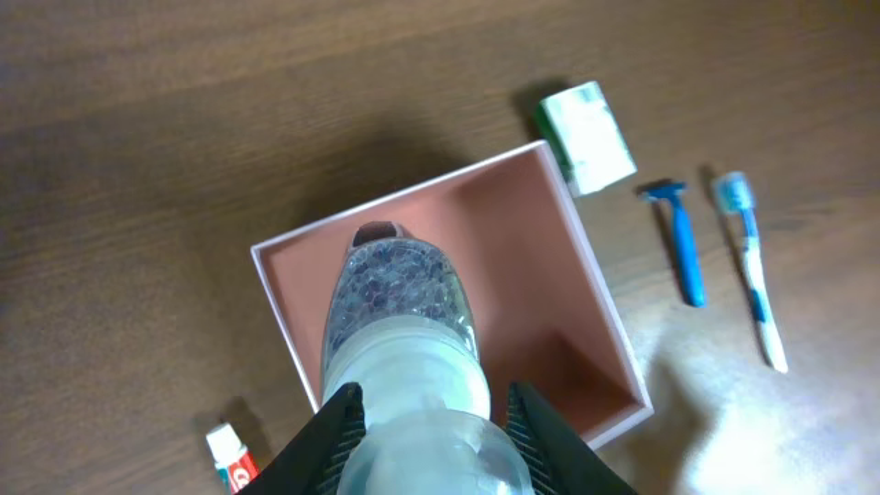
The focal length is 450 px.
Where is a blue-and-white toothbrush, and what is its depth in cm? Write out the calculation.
Location: (734, 198)
Opposite edges: (727, 175), (787, 365)
Size in the image = √((787 − 727)² + (365 − 175)²) = 199 px
Real size ≈ 19.6 cm
Distance = focal length × real size / size in the image = 450 × 19.6 / 199 = 44.3 cm
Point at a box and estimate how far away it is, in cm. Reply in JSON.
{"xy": [492, 212], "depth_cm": 37.4}
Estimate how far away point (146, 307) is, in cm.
31.3
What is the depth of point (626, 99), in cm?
41.5
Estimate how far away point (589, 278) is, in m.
0.30
